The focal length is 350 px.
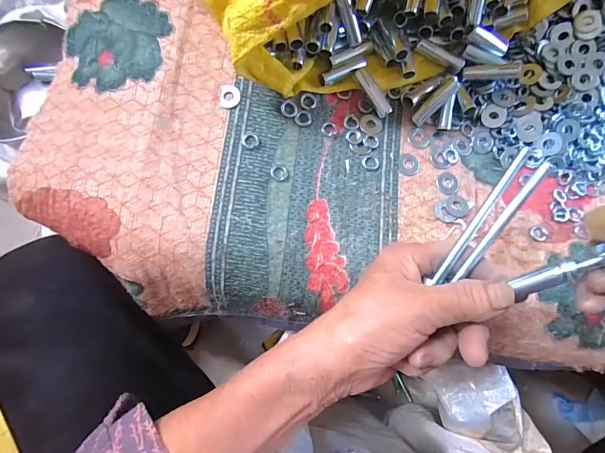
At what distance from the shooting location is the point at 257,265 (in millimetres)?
259

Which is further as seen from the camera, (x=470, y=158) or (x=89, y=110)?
(x=470, y=158)

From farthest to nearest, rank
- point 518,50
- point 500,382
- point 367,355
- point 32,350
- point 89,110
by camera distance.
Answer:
point 500,382
point 518,50
point 89,110
point 32,350
point 367,355

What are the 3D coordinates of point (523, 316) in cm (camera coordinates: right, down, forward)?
(17.1, 7.0, 27.2)

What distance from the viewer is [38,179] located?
0.260 m

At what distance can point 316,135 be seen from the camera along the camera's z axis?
284 mm

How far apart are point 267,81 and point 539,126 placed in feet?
0.743

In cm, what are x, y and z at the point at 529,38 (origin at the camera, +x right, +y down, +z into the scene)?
(19.0, -15.9, 29.6)

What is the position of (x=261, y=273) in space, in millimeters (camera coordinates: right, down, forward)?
(-30, 35, 262)

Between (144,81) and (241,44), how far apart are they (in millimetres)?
99

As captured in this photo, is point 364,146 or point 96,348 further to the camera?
point 364,146

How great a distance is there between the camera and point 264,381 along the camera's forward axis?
201mm

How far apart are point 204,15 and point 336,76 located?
12.0 centimetres

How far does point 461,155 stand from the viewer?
29.8cm

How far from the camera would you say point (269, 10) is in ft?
0.670

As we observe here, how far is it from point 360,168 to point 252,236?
10.2 cm

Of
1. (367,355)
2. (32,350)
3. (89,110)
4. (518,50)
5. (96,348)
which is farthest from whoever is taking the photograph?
(518,50)

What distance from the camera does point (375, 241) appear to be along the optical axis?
26.9 centimetres

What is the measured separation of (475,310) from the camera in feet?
0.661

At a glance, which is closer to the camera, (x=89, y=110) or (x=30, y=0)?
(x=89, y=110)

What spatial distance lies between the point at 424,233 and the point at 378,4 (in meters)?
0.190

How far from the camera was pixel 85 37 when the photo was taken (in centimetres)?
29.1

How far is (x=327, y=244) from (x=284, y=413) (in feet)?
0.383
